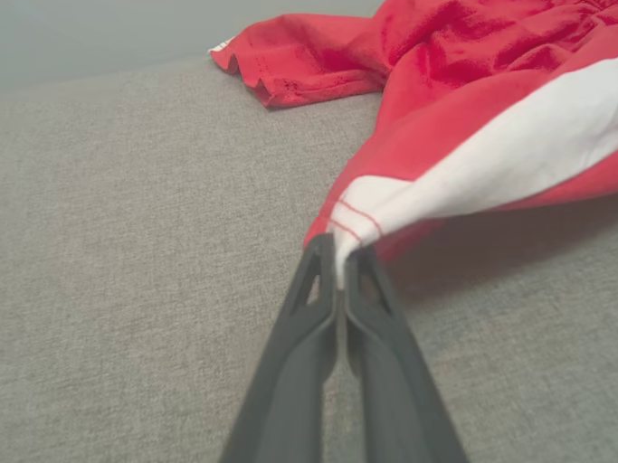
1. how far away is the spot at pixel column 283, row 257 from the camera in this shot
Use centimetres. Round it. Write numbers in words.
Eighteen centimetres
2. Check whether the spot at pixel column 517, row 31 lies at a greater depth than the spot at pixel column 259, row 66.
No
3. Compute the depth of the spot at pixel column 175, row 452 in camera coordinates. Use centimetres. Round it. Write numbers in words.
Fourteen centimetres
